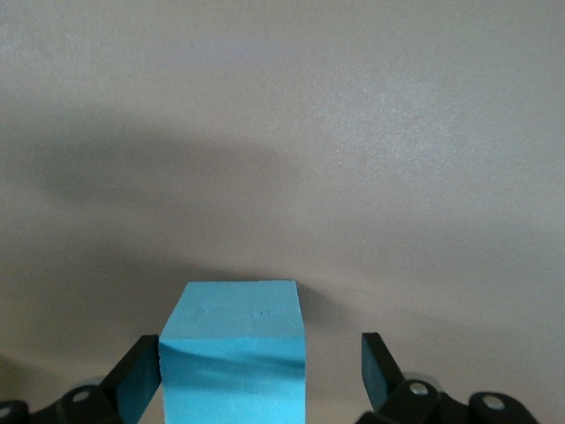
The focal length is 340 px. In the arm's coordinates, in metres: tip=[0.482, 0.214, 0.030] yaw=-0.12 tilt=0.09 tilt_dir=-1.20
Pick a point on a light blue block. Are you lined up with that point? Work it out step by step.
Light blue block: at (232, 344)
Spot straight below the gripper: (261, 337)
Gap right in the image ≈ -0.011 m
Gap up in the image ≈ 0.011 m (measured in the arm's xy plane; from this camera angle, the point appears below the landing spot)
Image right, in the arm's axes = (cos(yaw), sin(yaw)) = (cos(-0.12), sin(-0.12)) = (0.993, -0.120)
Image up, in the arm's axes = (-sin(yaw), cos(yaw)) = (0.120, 0.993)
Move = gap right × image right + gap up × image up = -0.011 × (0.993, -0.120) + 0.011 × (0.120, 0.993) = (-0.010, 0.012) m
Goal = tip + move = (0.482, 0.214) + (-0.010, 0.012) = (0.472, 0.226) m
Length of the move = √((-0.010)² + 0.012²) = 0.016 m
Lined up (within 0.02 m)? 0.016 < 0.02, so yes
